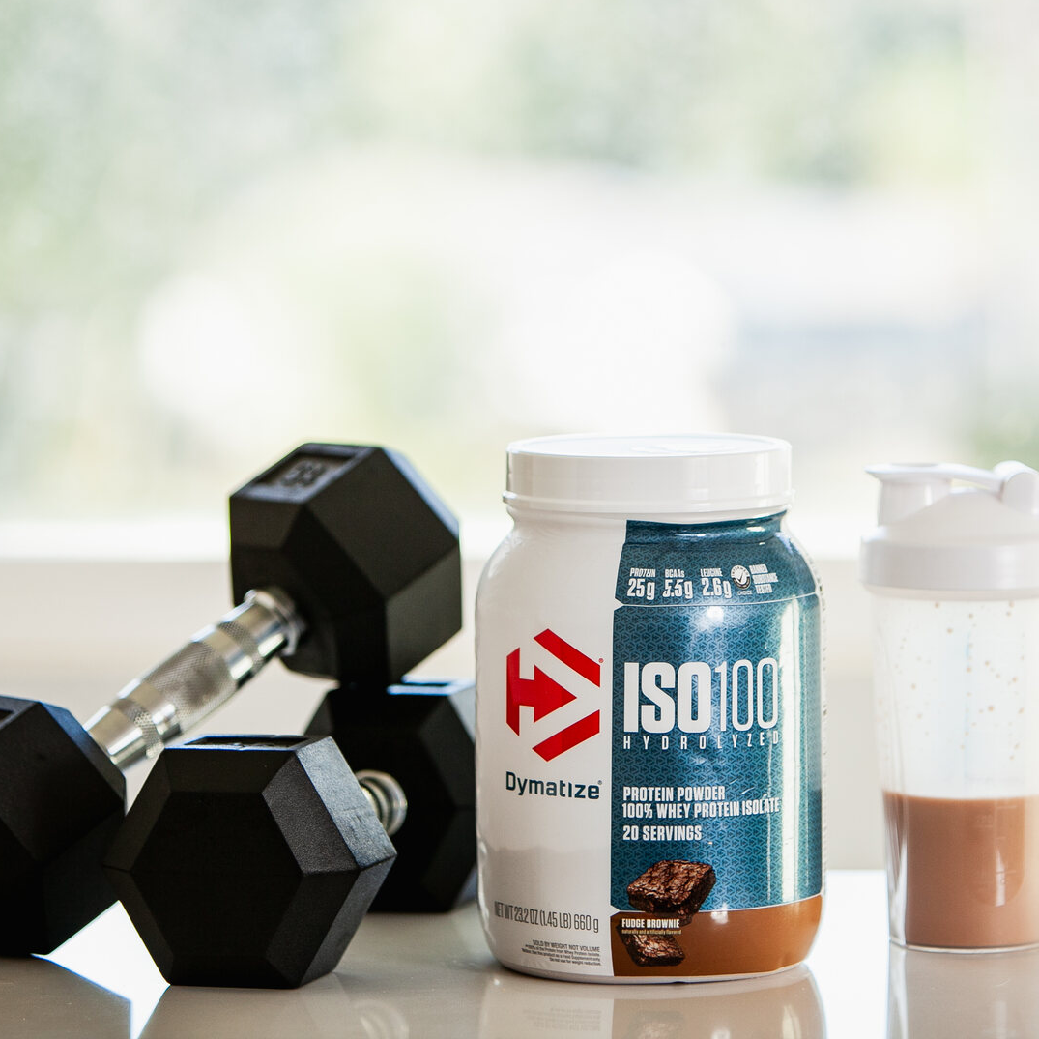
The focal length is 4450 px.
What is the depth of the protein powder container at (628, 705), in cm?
184.7
